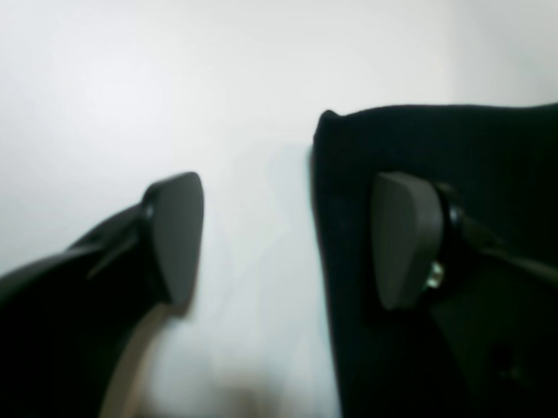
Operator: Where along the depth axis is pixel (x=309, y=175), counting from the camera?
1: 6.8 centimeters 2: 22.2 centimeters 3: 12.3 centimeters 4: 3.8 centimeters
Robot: 3
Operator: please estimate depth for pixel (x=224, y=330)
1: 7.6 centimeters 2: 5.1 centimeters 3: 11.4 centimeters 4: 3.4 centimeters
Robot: 3
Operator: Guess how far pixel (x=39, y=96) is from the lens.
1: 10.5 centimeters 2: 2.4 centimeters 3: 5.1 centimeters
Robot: 1
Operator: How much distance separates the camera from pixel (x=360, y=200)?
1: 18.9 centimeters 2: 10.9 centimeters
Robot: 2
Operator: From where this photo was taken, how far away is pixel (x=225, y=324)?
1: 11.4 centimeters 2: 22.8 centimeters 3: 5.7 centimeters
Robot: 1
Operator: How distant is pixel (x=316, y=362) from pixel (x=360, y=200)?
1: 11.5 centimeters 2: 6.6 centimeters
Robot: 2
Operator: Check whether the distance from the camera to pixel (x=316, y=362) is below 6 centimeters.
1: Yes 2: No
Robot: 2
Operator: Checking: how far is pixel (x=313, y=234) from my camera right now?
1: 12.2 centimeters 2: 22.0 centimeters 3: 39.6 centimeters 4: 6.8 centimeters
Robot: 1
